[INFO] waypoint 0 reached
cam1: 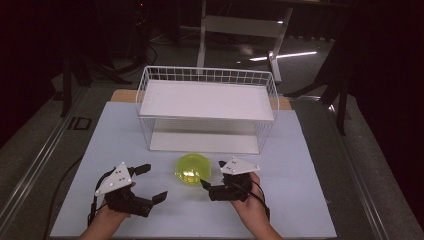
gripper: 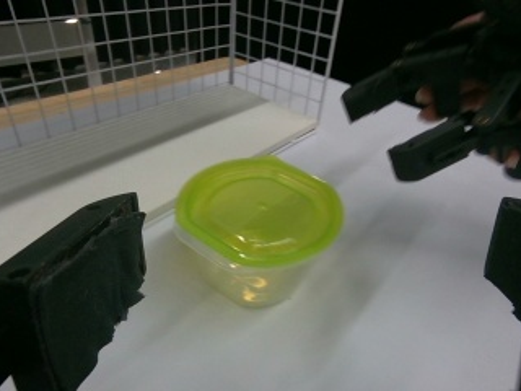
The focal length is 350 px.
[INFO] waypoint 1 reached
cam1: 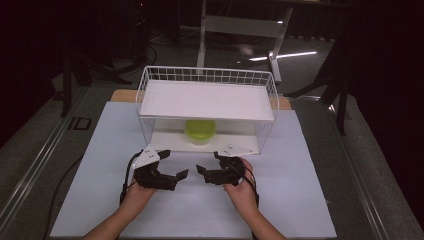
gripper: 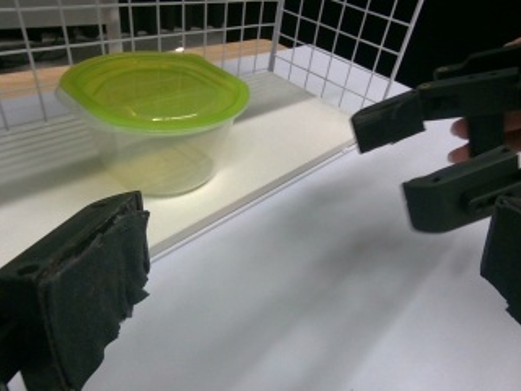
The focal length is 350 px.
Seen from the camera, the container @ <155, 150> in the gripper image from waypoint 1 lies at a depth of 20.4 centimetres.
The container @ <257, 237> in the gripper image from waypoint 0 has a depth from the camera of 21.2 centimetres.
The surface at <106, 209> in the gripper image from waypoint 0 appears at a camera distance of 8.0 centimetres.
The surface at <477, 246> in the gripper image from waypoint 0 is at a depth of 30.4 centimetres.
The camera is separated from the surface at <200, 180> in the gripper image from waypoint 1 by 24.3 centimetres.
